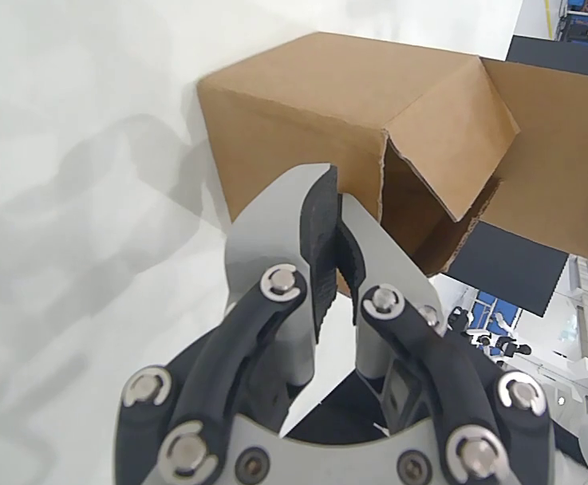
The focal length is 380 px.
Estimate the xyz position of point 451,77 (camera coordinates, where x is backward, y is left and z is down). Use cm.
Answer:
(-12.9, -5.7, -6.0)

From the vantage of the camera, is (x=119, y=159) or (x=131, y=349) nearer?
(x=119, y=159)

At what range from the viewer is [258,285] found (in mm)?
82

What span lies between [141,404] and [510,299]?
3.965 ft

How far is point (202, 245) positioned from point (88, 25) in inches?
3.92

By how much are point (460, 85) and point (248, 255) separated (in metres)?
0.10

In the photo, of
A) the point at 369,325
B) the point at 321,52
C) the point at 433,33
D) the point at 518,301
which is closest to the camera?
the point at 369,325

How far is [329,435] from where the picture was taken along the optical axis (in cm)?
84.1

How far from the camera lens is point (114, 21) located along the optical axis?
11.4 centimetres

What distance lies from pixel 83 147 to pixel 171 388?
0.289 feet

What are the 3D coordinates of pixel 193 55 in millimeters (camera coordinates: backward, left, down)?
(-139, 38, -70)

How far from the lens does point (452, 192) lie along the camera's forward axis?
128 mm

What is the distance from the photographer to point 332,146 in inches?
4.67

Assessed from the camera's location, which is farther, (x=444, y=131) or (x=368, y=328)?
(x=444, y=131)

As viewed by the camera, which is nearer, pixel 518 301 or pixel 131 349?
pixel 131 349

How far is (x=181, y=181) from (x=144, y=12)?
63 millimetres

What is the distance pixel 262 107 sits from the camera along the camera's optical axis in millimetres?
129

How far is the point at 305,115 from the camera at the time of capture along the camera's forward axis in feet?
0.39

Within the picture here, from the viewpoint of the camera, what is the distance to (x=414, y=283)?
3.52 inches

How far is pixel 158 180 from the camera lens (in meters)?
0.15

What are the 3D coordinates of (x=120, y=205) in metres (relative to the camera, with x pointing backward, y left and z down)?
(-0.142, 0.062, -0.013)

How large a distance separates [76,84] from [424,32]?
264 millimetres

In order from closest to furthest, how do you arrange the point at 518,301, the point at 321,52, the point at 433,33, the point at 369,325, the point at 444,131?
1. the point at 369,325
2. the point at 444,131
3. the point at 321,52
4. the point at 433,33
5. the point at 518,301
